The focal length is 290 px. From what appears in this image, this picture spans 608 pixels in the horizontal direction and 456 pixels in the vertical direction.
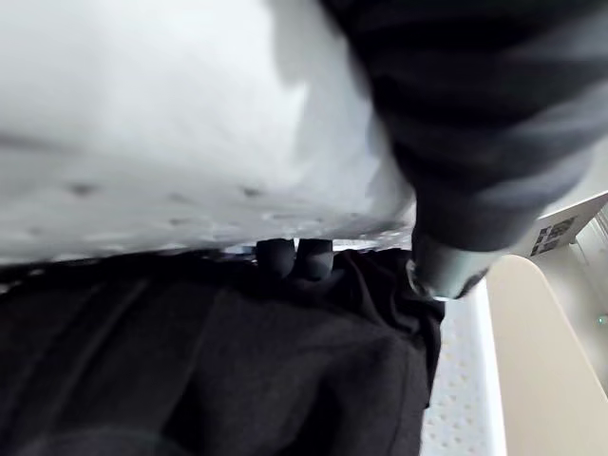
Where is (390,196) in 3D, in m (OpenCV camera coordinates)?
(0.026, -0.013, 0.094)

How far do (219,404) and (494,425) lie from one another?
7.32 inches

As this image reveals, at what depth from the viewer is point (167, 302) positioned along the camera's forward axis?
6.9 centimetres

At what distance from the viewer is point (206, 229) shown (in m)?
0.08

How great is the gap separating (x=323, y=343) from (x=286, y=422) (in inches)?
0.91

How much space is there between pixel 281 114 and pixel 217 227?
0.137 ft

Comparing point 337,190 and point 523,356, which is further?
point 523,356

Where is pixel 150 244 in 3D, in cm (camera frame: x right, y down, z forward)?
(-4.1, 0.2, 7.4)

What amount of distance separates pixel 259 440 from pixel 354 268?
2.75 inches

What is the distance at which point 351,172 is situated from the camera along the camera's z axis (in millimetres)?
76

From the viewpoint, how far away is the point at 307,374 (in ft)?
0.27

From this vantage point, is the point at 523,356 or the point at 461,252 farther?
the point at 523,356

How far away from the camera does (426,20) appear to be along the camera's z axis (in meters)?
0.05

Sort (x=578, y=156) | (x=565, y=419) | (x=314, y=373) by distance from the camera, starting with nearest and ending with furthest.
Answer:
1. (x=578, y=156)
2. (x=314, y=373)
3. (x=565, y=419)

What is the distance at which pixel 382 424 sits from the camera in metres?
0.08

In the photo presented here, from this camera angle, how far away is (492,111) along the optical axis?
0.04 m

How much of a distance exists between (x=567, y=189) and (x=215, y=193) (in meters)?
0.08

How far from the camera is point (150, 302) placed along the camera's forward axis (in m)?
0.07

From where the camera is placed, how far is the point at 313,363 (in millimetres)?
84

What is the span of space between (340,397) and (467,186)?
66 millimetres

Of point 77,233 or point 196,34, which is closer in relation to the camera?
point 196,34

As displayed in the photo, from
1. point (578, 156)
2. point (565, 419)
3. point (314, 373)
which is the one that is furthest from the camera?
point (565, 419)

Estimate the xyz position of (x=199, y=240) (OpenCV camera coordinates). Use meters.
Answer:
(-0.033, 0.001, 0.083)
